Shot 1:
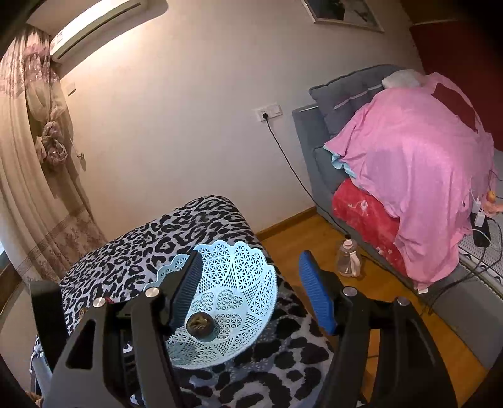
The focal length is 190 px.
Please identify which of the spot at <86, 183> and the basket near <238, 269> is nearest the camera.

Pretty sure it's the basket near <238, 269>.

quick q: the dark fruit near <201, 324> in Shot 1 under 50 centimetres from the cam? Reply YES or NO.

YES

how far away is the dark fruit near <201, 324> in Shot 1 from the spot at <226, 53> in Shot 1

I'd say 144.0 centimetres.

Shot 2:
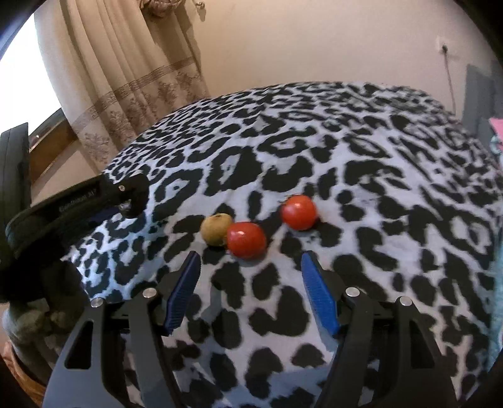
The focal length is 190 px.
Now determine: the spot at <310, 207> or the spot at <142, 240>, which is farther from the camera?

I think the spot at <142, 240>.

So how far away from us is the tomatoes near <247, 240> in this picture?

Approximately 13.2 centimetres.

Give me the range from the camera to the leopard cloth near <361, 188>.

15.0 centimetres from the camera.

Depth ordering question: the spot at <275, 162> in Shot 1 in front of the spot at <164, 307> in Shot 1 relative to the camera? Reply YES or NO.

NO

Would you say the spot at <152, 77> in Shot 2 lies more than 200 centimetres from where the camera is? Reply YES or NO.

NO

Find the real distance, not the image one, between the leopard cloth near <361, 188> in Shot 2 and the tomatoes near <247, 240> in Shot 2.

11.0 centimetres or so.

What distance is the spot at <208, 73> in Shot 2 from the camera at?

Roughly 99.4 centimetres from the viewpoint.

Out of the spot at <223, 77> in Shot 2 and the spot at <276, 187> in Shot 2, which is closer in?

The spot at <276, 187> in Shot 2 is nearer the lens.

